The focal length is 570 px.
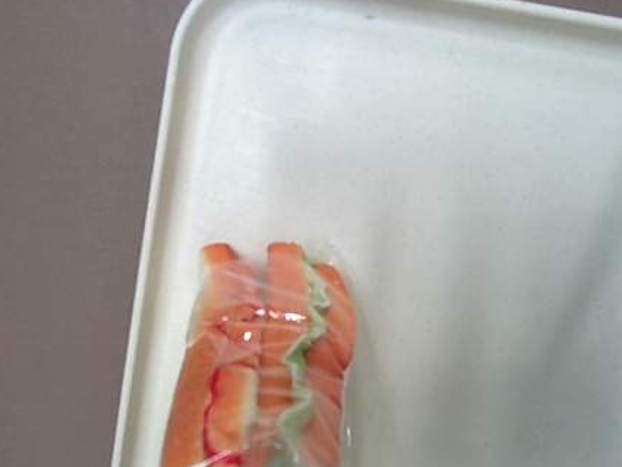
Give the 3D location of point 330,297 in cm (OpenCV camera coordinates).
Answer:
(0.6, 1.9, 16.7)

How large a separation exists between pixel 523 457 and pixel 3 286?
0.210 meters

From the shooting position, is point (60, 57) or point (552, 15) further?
point (60, 57)

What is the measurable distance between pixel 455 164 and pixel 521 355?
70 mm

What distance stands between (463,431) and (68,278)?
0.528 feet

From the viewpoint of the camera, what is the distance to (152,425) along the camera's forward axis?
0.219 m

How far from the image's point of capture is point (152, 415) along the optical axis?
218 millimetres

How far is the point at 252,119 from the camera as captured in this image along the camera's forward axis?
0.200m

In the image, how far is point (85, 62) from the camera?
21.0 cm

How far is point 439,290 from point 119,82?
0.138 m

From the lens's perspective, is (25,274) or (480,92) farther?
(25,274)

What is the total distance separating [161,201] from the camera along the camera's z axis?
0.204m

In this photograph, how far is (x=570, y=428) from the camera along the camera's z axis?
196mm

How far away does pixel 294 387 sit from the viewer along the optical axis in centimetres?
12.9

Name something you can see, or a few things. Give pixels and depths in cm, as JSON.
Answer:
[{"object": "sandwich", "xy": [261, 372], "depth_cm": 13.1}, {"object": "tray", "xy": [531, 204], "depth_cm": 19.1}]

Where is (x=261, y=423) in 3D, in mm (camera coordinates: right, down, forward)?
(-11, 41, 119)

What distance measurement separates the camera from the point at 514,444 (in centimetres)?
19.8
